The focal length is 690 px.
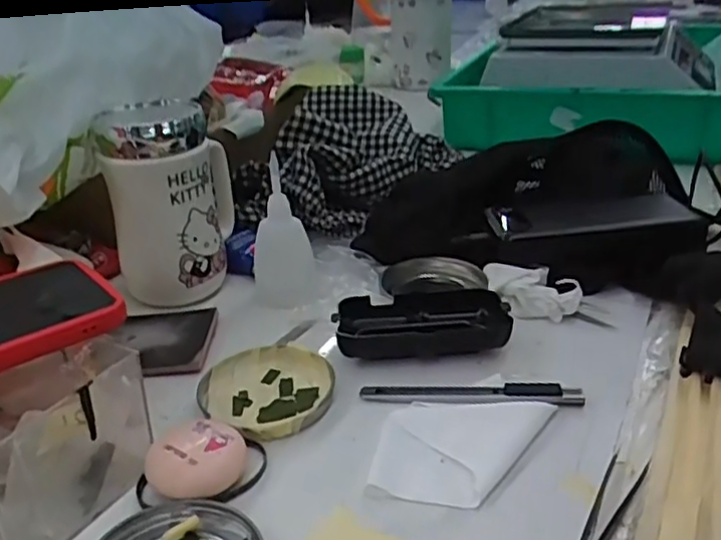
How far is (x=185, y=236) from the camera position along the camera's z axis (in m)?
0.485

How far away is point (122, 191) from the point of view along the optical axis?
472mm

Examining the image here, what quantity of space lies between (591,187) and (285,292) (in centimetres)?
30.5

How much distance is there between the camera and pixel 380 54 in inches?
50.28

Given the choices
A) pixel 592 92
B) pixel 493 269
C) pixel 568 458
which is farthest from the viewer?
pixel 592 92

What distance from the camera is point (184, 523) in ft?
1.040

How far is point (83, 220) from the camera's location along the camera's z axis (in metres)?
0.564

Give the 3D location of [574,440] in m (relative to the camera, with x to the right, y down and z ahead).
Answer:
(0.114, 0.090, 0.364)

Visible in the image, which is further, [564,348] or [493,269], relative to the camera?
[493,269]

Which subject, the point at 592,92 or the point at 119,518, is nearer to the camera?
the point at 119,518

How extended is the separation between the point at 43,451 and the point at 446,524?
0.599ft

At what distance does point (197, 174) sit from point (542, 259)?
0.846 ft

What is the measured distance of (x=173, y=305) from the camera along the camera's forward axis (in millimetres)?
513

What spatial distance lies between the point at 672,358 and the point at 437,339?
5.66 inches

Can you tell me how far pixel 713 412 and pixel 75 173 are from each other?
18.46 inches

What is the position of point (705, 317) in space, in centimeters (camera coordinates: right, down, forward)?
(21.1, 2.9, 42.0)

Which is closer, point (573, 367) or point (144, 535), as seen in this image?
point (144, 535)

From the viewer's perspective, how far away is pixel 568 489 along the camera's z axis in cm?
33.5

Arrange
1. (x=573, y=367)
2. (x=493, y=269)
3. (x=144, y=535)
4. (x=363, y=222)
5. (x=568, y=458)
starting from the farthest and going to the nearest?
(x=363, y=222) > (x=493, y=269) > (x=573, y=367) > (x=568, y=458) > (x=144, y=535)

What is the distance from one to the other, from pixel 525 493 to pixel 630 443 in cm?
6.9

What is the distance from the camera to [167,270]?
498 millimetres

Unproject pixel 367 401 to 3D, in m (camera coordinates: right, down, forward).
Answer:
(0.004, 0.077, 0.400)

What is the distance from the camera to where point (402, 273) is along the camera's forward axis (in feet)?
1.800
